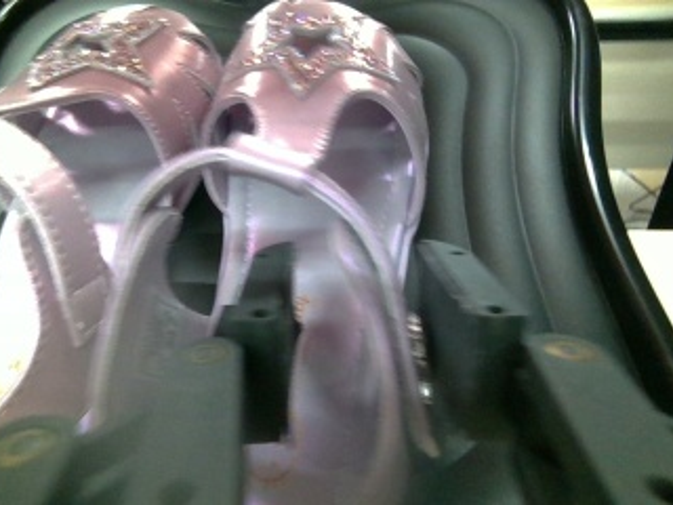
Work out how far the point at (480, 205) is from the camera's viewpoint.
Approximately 16.4 centimetres.

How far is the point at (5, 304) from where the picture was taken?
Approximately 12.8 centimetres.

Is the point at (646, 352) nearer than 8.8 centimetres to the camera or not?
No.

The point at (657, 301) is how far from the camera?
Approximately 13.2 centimetres.

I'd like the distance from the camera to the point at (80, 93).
Approximately 12.3 centimetres.

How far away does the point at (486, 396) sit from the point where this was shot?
Approximately 7.8 centimetres.

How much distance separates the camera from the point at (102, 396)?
Approximately 8.6 centimetres.

